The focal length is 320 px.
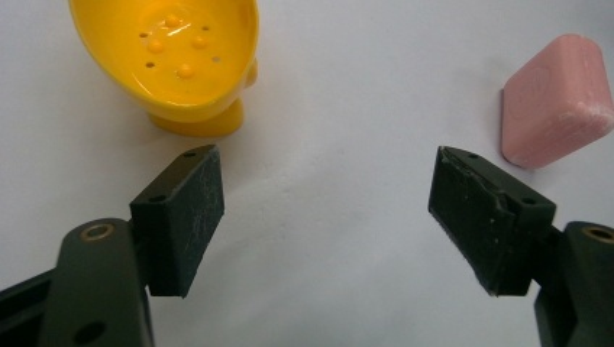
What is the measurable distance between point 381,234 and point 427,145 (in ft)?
0.236

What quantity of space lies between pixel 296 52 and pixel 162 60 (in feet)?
0.287

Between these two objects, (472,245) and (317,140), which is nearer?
(472,245)

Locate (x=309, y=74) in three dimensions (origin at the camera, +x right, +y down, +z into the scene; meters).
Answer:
(0.001, -0.064, 0.203)

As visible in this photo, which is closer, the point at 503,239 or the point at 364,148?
the point at 503,239

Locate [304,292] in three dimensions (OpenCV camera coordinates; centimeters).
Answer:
(-0.1, 5.3, 14.0)

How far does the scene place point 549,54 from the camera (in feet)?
0.651

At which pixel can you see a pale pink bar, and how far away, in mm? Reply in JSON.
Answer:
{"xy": [558, 101], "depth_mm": 171}

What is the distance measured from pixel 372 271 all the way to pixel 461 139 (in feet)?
0.372

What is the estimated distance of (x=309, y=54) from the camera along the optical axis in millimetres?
211

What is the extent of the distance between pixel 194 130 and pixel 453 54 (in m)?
0.210

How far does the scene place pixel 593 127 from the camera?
163 mm

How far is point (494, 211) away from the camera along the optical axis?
0.077m

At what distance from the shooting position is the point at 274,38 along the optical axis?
21.1 cm

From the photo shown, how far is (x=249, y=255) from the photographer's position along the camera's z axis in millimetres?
142

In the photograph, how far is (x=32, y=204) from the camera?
13.1cm

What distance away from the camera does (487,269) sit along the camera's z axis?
8.0 cm

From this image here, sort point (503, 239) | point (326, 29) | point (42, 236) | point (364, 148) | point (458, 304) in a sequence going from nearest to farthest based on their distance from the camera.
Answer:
point (503, 239), point (42, 236), point (458, 304), point (364, 148), point (326, 29)
